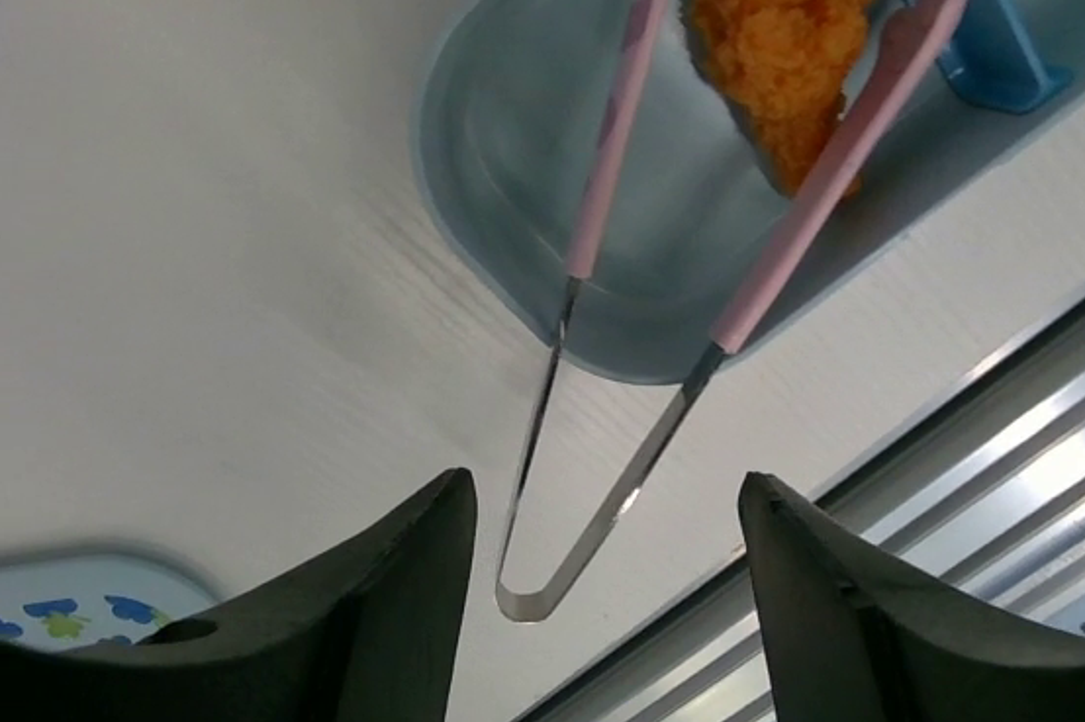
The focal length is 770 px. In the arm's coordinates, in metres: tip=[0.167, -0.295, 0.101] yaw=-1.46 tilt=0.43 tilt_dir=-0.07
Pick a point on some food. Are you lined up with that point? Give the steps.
Food: pixel (780, 20)
Spot straight below the gripper: (600, 387)
Offset right in the picture ≈ 0.037 m
Offset up in the picture ≈ 0.084 m
Picture right, in the arm's axes = (cos(yaw), sin(yaw)) = (cos(-1.46), sin(-1.46)) = (0.111, -0.994)
Picture up, in the arm's axes = (-sin(yaw), cos(yaw)) = (0.994, 0.111)
Move = offset right × picture right + offset up × picture up = 0.037 × (0.111, -0.994) + 0.084 × (0.994, 0.111) = (0.088, -0.027) m
Goal = tip + move = (0.167, -0.295) + (0.088, -0.027) = (0.255, -0.322) m
Distance to move = √(0.088² + (-0.027)²) = 0.092 m
Lined up (within 0.02 m)? 0.092 ≥ 0.02, so no
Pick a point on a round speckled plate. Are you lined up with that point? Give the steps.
Round speckled plate: pixel (75, 601)
Spot straight below the gripper: (600, 387)
Offset right in the picture ≈ -0.175 m
Offset up in the picture ≈ -0.093 m
Picture right, in the arm's axes = (cos(yaw), sin(yaw)) = (cos(-1.46), sin(-1.46)) = (0.111, -0.994)
Picture up, in the arm's axes = (-sin(yaw), cos(yaw)) = (0.994, 0.111)
Move = offset right × picture right + offset up × picture up = -0.175 × (0.111, -0.994) + (-0.093) × (0.994, 0.111) = (-0.112, 0.164) m
Goal = tip + move = (0.167, -0.295) + (-0.112, 0.164) = (0.055, -0.131) m
Distance to move = √((-0.112)² + 0.164²) = 0.199 m
Lined up (within 0.02 m)? 0.199 ≥ 0.02, so no
